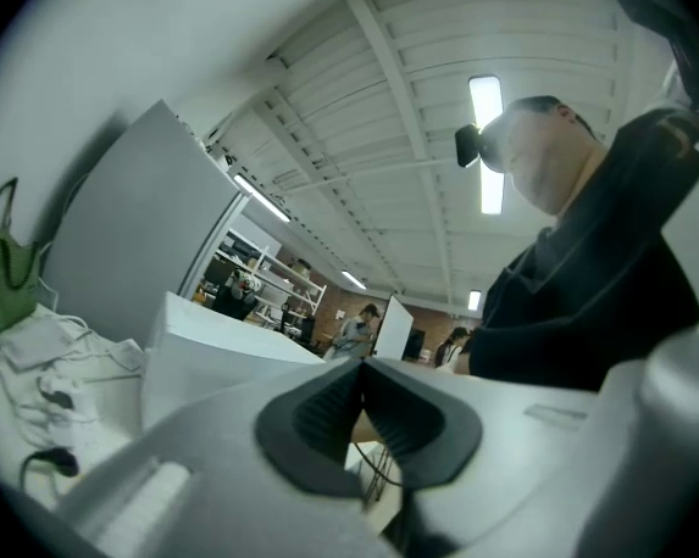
extra depth of the spot at (279, 230) over the spot at (238, 130): 1.93 m
camera depth of the spot at (450, 261): 3.06 m
more distant of the spot at (449, 279) / the spot at (358, 205): the spot at (449, 279)
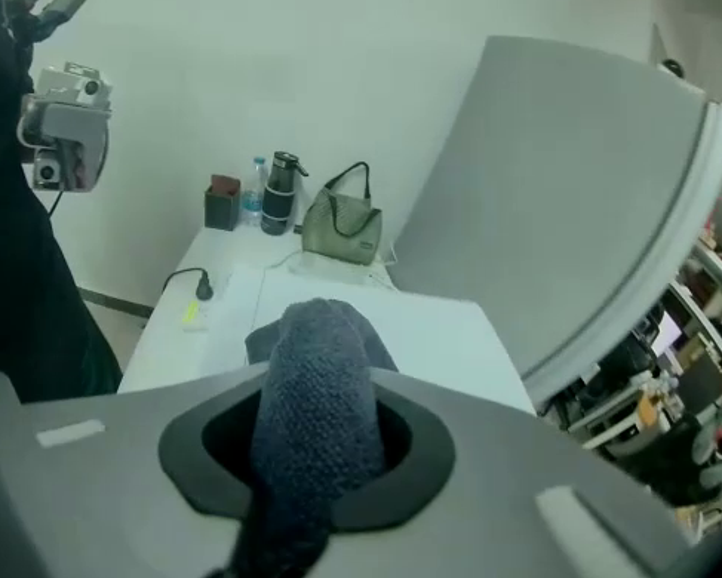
extra depth of the spot at (117, 237) over the spot at (285, 94): 0.14 m
camera depth of the spot at (448, 113): 0.55 m
more distant of the spot at (283, 73) / the spot at (141, 276): the spot at (141, 276)
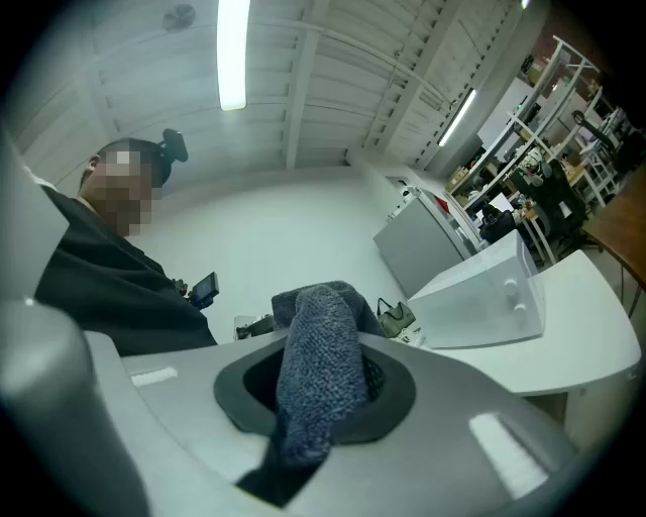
camera depth of the spot at (398, 164): 2.00 m
more distant of the spot at (258, 180) / the spot at (287, 265): the spot at (258, 180)
